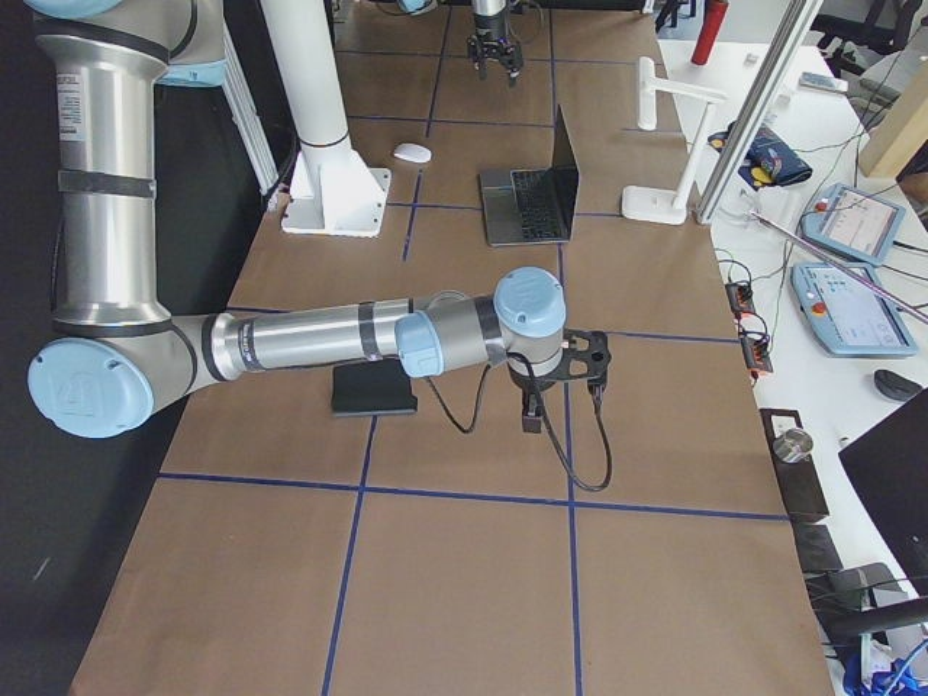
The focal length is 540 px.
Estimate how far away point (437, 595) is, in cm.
91.7
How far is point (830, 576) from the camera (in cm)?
102.0
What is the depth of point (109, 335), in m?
0.565
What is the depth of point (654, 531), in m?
0.978
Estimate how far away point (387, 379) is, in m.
1.160
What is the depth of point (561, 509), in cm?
100.1
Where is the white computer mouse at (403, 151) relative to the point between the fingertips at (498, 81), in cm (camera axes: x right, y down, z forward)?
-26.5, 8.9, 24.6
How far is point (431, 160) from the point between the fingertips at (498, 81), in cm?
31.8
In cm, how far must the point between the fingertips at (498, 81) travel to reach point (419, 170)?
34.0
